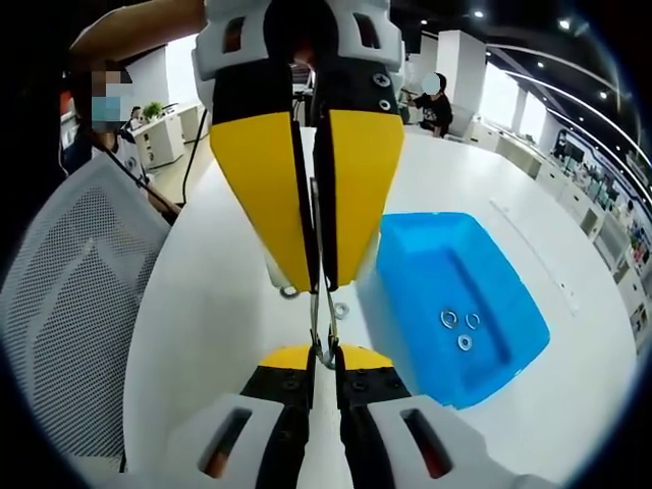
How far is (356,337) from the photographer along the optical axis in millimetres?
161

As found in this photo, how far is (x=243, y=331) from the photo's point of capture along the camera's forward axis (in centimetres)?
15.9

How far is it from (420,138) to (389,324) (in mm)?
695

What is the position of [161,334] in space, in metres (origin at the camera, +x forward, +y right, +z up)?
(0.142, -0.153, -0.078)

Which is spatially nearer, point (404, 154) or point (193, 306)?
point (193, 306)

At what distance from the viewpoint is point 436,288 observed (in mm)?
195

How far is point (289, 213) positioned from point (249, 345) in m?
0.141

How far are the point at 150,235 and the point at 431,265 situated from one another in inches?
13.86

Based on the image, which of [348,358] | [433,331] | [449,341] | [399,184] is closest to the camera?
[348,358]

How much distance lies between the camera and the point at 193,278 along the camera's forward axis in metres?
0.191

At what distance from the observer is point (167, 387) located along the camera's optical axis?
4.33 inches

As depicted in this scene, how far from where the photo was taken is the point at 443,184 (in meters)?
0.367

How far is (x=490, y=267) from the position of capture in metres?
0.175

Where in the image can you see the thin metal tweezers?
(315,318)

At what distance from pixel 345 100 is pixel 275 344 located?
0.533 feet

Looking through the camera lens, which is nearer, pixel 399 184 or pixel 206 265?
pixel 206 265

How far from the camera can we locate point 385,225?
0.580 feet

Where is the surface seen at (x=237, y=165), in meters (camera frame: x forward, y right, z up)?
(0.046, -0.022, 0.020)
